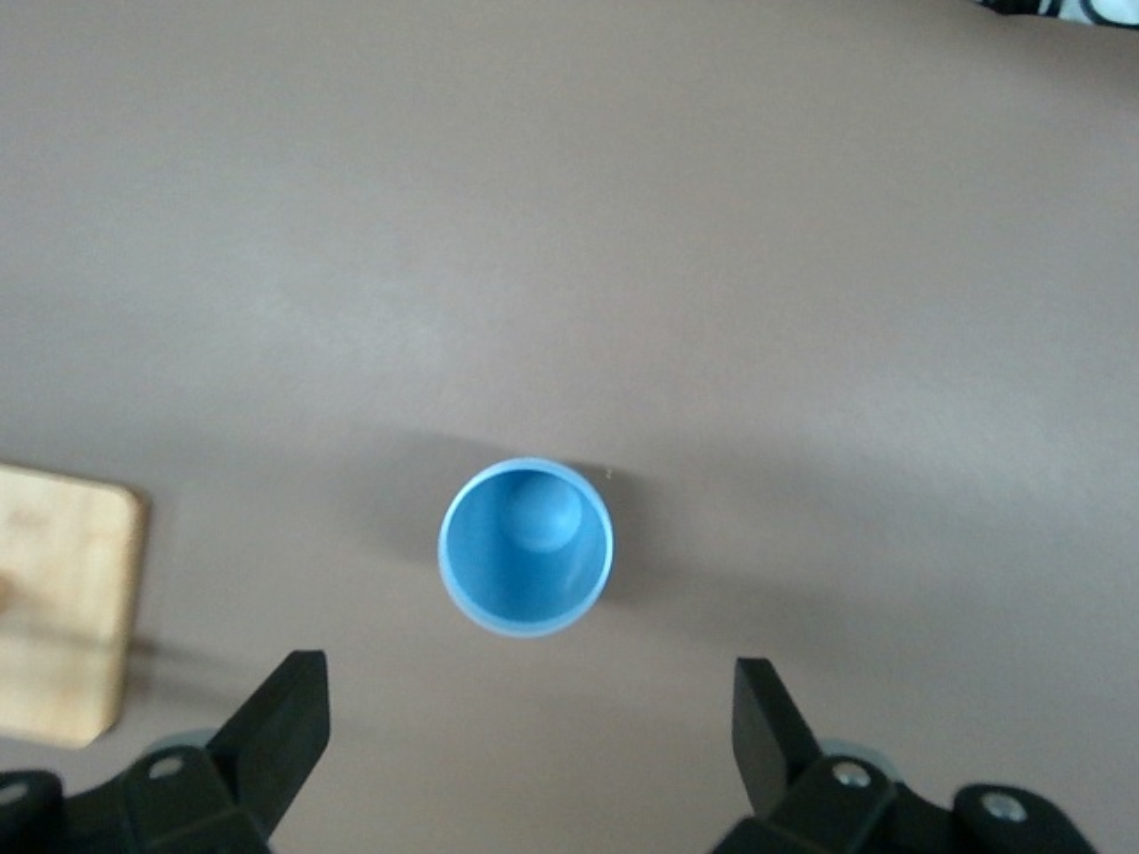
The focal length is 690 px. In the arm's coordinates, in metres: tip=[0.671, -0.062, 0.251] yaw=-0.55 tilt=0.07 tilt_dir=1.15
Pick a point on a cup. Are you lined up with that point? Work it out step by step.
Cup: at (527, 529)
Where the gripper would land: (562, 531)
Gap right in the image ≈ -0.021 m
Gap up in the image ≈ 0.002 m
Image right, in the arm's axes = (cos(yaw), sin(yaw)) = (cos(-0.55), sin(-0.55)) = (0.853, -0.523)
Image up, in the arm's axes = (-sin(yaw), cos(yaw)) = (0.523, 0.853)
Move = gap right * image right + gap up * image up = -0.021 * (0.853, -0.523) + 0.002 * (0.523, 0.853) = (-0.017, 0.013) m
Goal = tip + move = (0.671, -0.062) + (-0.017, 0.013) = (0.654, -0.049) m
Distance to move = sqrt((-0.017)^2 + 0.013^2) = 0.021 m
Lined up (within 0.02 m)? 0.021 >= 0.02, so no
